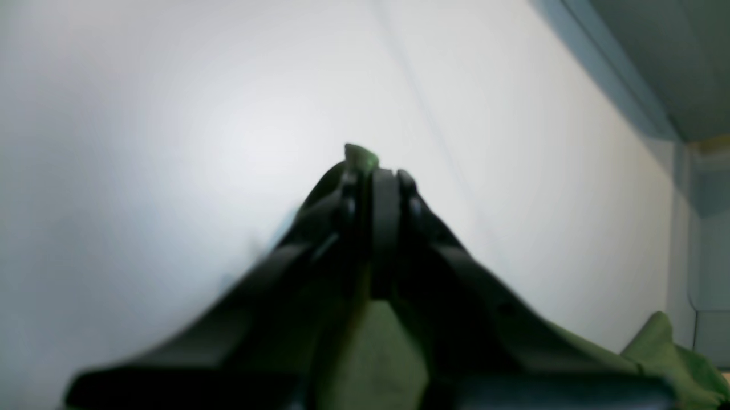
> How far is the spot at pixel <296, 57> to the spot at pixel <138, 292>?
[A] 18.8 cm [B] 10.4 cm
A
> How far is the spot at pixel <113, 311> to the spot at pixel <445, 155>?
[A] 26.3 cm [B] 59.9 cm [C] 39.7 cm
A
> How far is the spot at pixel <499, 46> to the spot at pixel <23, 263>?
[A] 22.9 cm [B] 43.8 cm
B
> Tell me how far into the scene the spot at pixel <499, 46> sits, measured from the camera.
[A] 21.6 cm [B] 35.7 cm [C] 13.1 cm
B
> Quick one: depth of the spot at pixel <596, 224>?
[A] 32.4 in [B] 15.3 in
B
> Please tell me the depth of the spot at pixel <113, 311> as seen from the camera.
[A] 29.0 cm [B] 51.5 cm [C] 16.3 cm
C
